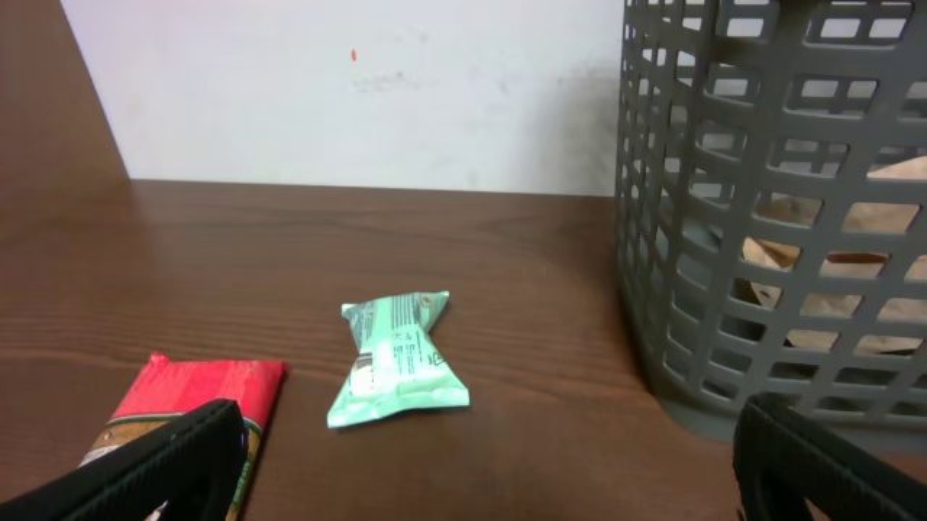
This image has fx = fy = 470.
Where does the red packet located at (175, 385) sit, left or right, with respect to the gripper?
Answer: left
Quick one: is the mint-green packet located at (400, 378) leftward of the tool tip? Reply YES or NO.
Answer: YES
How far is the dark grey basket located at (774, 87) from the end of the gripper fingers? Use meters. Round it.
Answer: 0.17 m
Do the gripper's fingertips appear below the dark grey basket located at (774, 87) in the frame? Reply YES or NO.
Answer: YES
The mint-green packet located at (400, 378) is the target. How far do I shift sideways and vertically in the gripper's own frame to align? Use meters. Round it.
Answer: 0.04 m to the left, 0.13 m down
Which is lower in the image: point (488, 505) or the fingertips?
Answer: point (488, 505)
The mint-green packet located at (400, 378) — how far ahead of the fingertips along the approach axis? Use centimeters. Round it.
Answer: 16 cm
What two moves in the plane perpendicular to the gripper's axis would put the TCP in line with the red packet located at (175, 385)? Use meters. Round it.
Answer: 0.18 m to the left, 0.13 m down
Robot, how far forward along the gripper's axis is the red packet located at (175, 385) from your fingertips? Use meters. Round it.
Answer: 0.16 m
